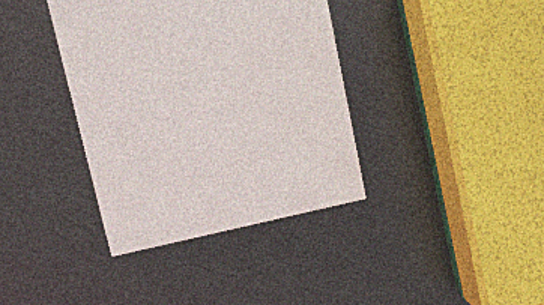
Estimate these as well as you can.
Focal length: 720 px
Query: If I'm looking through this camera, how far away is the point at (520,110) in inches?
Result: Approximately 8.7 inches.
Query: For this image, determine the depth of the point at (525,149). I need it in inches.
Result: Approximately 8.8 inches.
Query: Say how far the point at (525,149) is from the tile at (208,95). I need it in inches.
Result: Approximately 4.0 inches.
